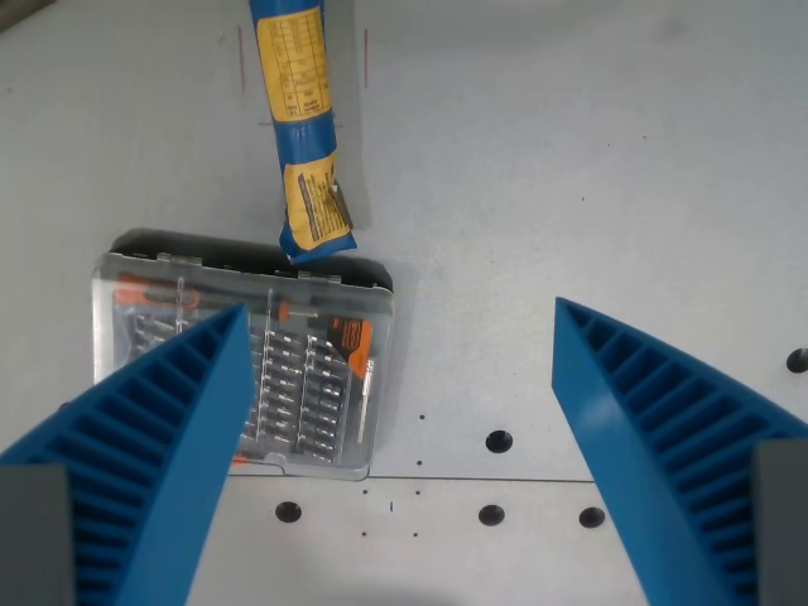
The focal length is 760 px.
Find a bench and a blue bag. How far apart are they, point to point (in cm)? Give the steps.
Bench: pixel (568, 164), depth ≈ 43.1 cm
Blue bag: pixel (301, 114), depth ≈ 38.3 cm
Offset in the image plane ≈ 14.5 cm
Depth offset = 43.1 − 38.3 = 4.8 cm
Total distance = √(offset in the image plane² + depth offset²) = √(14.5² + 4.8²) = 15.3 cm
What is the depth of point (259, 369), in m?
0.458
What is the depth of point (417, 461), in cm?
51.3
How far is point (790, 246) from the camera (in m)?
0.454
